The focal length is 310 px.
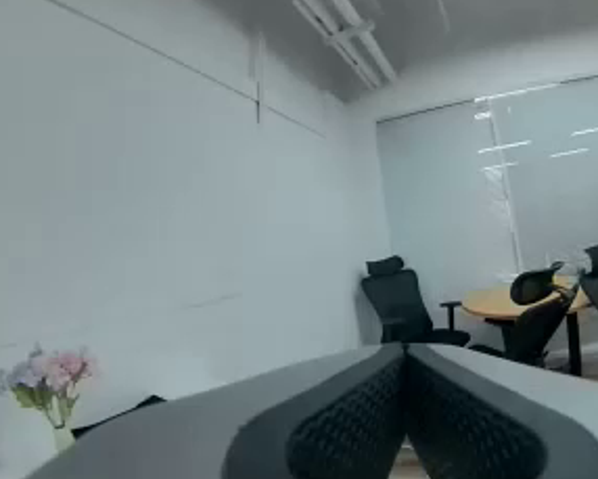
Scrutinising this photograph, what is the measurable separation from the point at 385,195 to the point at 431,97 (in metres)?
1.036

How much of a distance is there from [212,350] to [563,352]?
2.619 metres

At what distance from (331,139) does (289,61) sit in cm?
75.0

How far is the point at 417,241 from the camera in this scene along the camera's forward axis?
2.681m

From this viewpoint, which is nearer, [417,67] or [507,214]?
[507,214]

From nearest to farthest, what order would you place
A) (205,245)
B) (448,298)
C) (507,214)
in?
(205,245) < (507,214) < (448,298)

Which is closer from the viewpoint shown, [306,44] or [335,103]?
[306,44]

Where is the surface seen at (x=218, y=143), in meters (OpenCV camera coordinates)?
(-0.417, -0.469, 1.594)

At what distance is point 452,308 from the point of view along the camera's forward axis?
7.439 feet

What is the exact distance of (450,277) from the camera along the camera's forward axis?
2.528m

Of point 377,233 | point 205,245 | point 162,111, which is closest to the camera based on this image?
point 162,111

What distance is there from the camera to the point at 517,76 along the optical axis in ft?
6.801

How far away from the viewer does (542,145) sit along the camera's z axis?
2.014 m

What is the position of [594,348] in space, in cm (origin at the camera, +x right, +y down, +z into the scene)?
(237.6, 105.4, 186.7)

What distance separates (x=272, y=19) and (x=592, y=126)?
2753 millimetres

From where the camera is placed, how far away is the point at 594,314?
187.1 cm

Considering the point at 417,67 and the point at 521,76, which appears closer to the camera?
the point at 521,76

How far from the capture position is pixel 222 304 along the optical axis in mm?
1529

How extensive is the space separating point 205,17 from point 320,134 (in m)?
1.273

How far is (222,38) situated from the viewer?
1.623m

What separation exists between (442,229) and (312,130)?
1.390 metres

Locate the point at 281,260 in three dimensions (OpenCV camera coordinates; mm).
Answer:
(-105, 123, 1926)

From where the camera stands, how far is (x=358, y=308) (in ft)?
8.876
